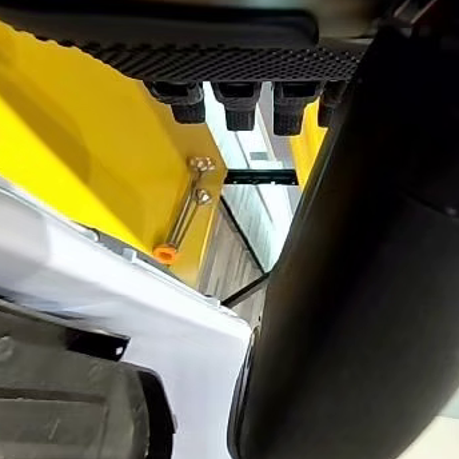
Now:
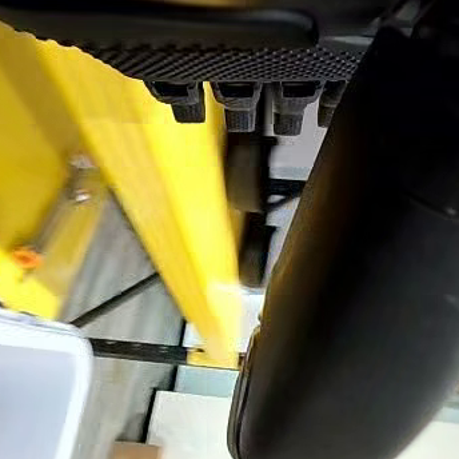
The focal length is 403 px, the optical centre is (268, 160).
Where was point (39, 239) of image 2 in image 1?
[173, 237]
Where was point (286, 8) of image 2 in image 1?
on the gripper
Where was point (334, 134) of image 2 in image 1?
on the gripper
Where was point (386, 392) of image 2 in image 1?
on the gripper
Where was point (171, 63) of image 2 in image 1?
on the gripper
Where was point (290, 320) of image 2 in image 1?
on the gripper
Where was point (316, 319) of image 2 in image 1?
on the gripper
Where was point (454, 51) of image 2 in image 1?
on the gripper
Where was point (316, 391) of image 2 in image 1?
on the gripper
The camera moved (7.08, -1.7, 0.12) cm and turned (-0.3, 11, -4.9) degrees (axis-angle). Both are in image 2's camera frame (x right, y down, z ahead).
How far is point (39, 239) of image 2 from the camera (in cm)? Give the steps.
Match in image 1: (173, 237)
Lens distortion: small
Without the rotation = (173, 237) rotated by (0.3, -11, 4.9) degrees = (80, 228)
Disparity in x = 80 - 39 = 41 px
Pixels from centre = 80 - 268 = -188 px
Depth = (focal length × move right - pixels from centre × move ahead) / disparity = (403 × 7.08 - (-188) × 0.12) / 41 = (2853.24 - (-22.56)) / 41 = 2875.8 / 41 = 70.1 cm
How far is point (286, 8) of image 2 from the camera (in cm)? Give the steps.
Match in image 1: it moves with the camera, so can't triangulate
Depth ≈ 6.0 cm
